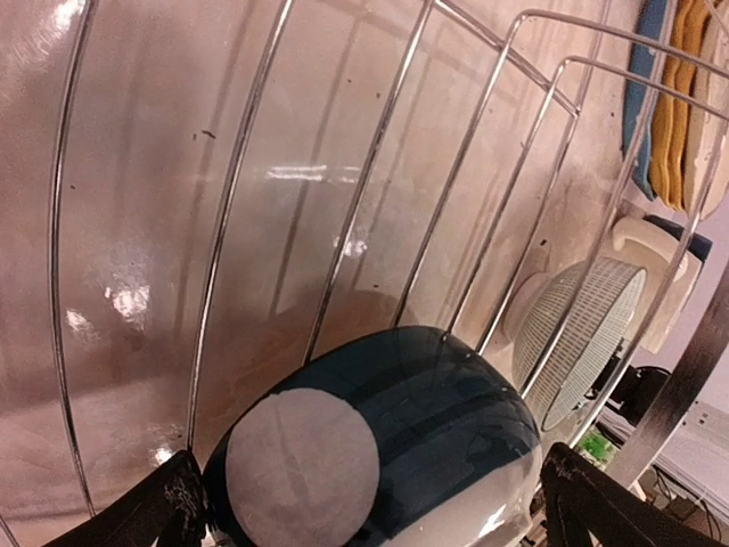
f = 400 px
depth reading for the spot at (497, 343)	24.2 centimeters
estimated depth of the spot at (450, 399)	10.0 centimeters
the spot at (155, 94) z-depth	7.3 centimeters
